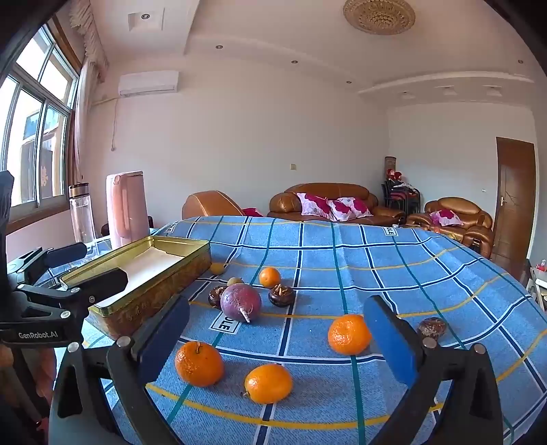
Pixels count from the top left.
- quick one: x, y, z of the purple radish from the camera in centimetres? axes x forward, y left, z up.
= (24.3, 4.3, -7.8)
